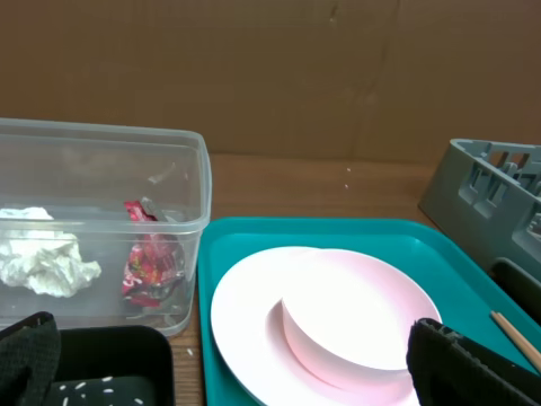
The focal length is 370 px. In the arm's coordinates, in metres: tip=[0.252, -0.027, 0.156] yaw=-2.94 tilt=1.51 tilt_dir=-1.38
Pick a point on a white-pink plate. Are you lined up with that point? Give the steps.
White-pink plate: pixel (277, 381)
Where the gripper would land if lowered straight down: below the image
Gap right in the image: about 0.050 m
Gap up in the image: about 0.094 m
Image right, in the arm's axes = (cos(yaw), sin(yaw)) = (cos(-2.94), sin(-2.94)) = (-0.980, -0.200)
Image up, in the arm's axes = (-sin(yaw), cos(yaw)) = (0.200, -0.980)
Move = gap right * image right + gap up * image up = 0.050 * (-0.980, -0.200) + 0.094 * (0.200, -0.980) = (-0.030, -0.102) m
Goal = tip + move = (0.252, -0.027) + (-0.030, -0.102) = (0.222, -0.129) m
Length of the move = sqrt((-0.030)^2 + (-0.102)^2) = 0.106 m
Lined up (within 0.02 m)? 0.106 >= 0.02, so no
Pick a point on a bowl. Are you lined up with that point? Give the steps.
Bowl: pixel (355, 303)
Where the gripper would land if lowered straight down: below the image
Gap right in the image: about 0.123 m
Gap up in the image: about 0.167 m
Image right, in the arm's axes = (cos(yaw), sin(yaw)) = (cos(-2.94), sin(-2.94)) = (-0.980, -0.200)
Image up, in the arm's axes = (-sin(yaw), cos(yaw)) = (0.200, -0.980)
Move = gap right * image right + gap up * image up = 0.123 * (-0.980, -0.200) + 0.167 * (0.200, -0.980) = (-0.087, -0.188) m
Goal = tip + move = (0.252, -0.027) + (-0.087, -0.188) = (0.165, -0.215) m
Length of the move = sqrt((-0.087)^2 + (-0.188)^2) = 0.207 m
Lined up (within 0.02 m)? 0.207 >= 0.02, so no
